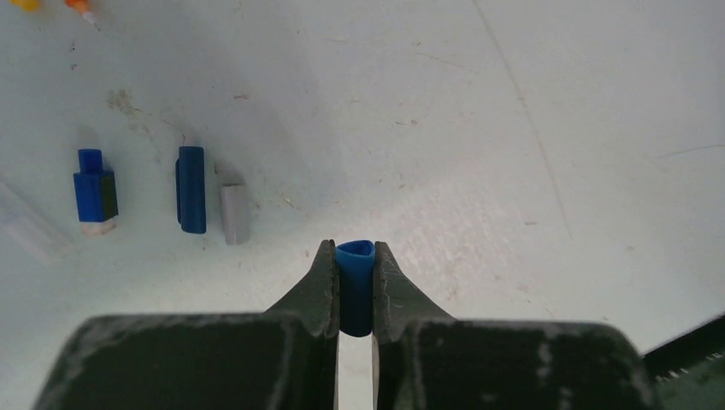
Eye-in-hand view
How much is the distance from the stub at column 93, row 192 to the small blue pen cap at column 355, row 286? approx. 0.136 meters
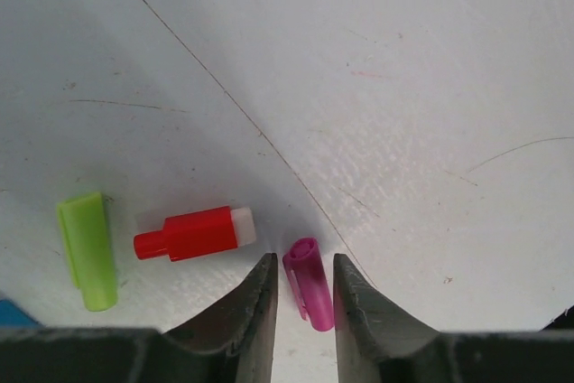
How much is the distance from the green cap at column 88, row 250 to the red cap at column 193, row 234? approx. 0.034 meters
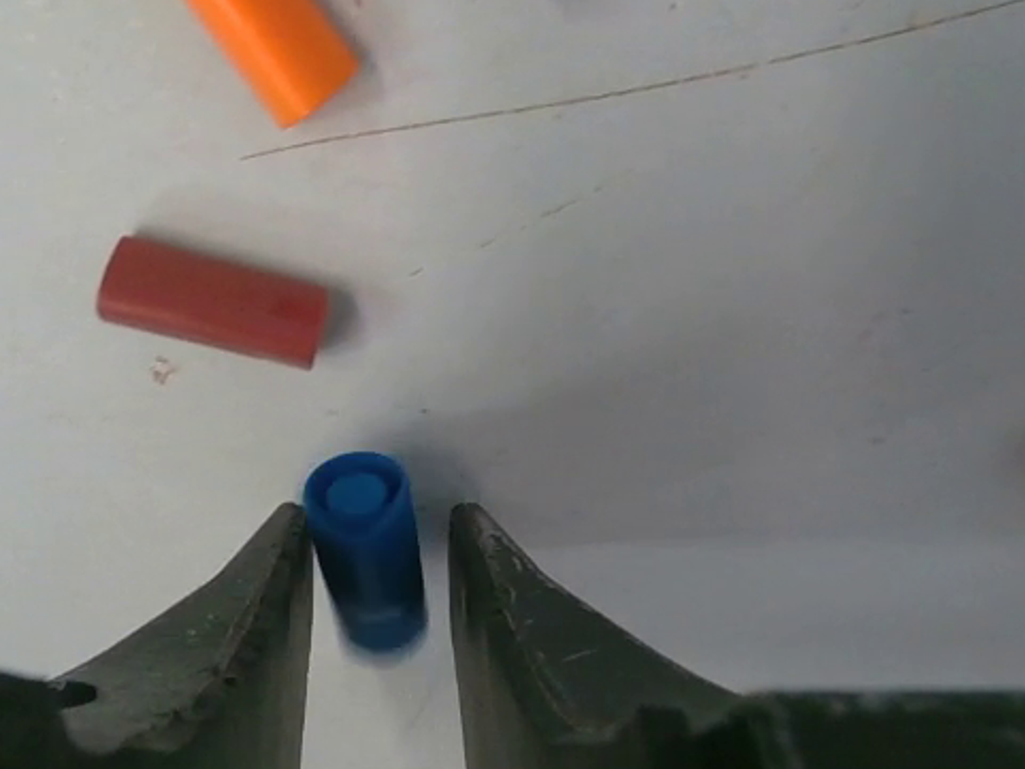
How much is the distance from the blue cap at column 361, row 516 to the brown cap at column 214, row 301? approx. 0.036 meters
